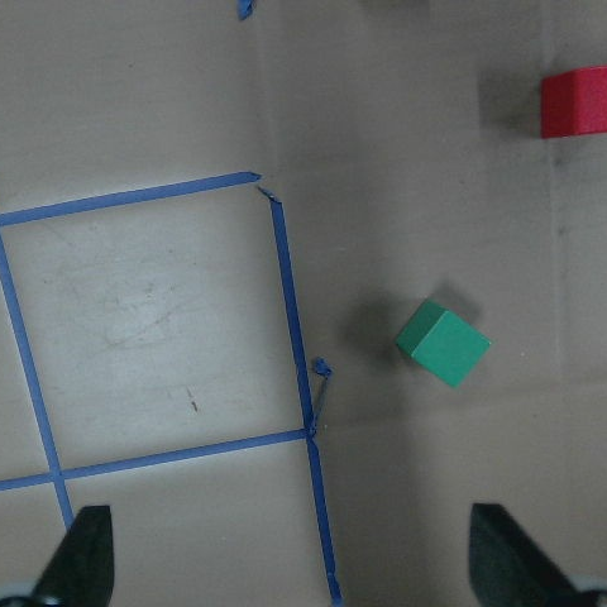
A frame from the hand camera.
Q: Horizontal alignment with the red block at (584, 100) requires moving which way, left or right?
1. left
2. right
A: 2
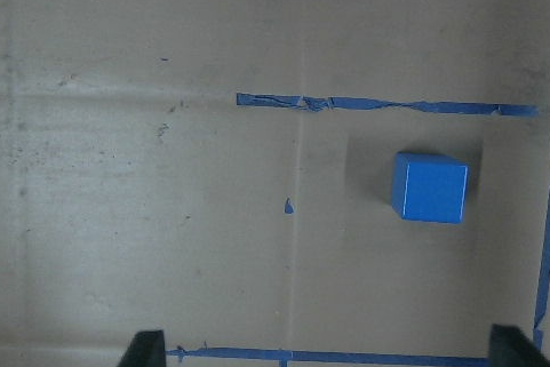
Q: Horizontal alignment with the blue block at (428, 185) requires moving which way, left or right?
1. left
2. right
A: 2
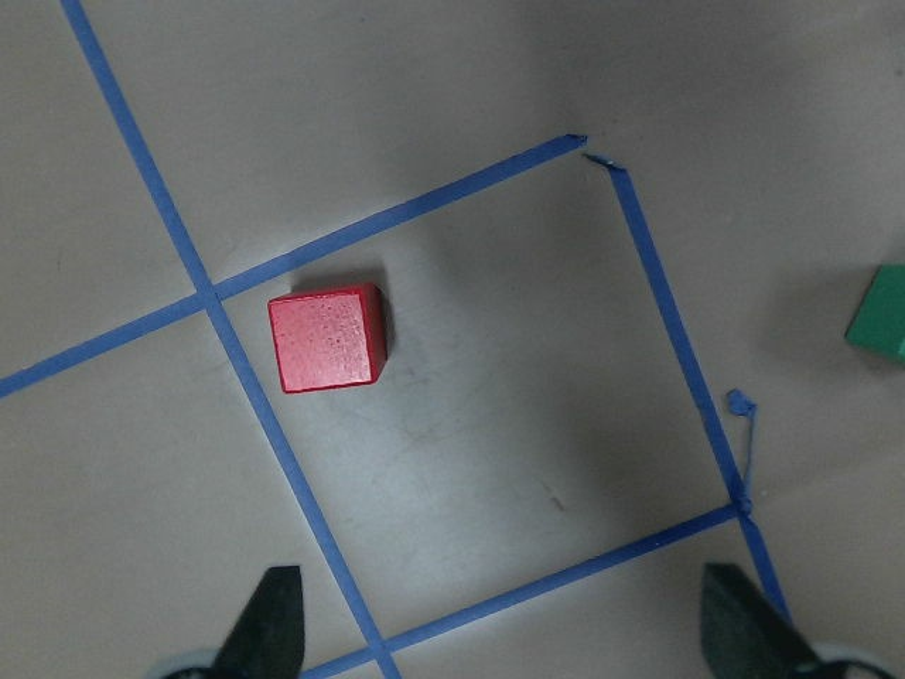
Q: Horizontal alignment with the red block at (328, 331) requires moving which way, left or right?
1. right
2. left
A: 2
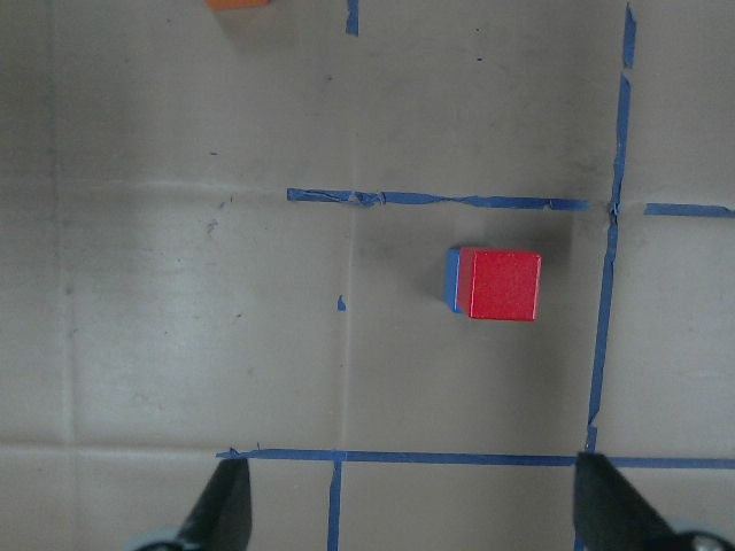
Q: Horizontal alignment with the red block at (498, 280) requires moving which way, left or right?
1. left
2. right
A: 2
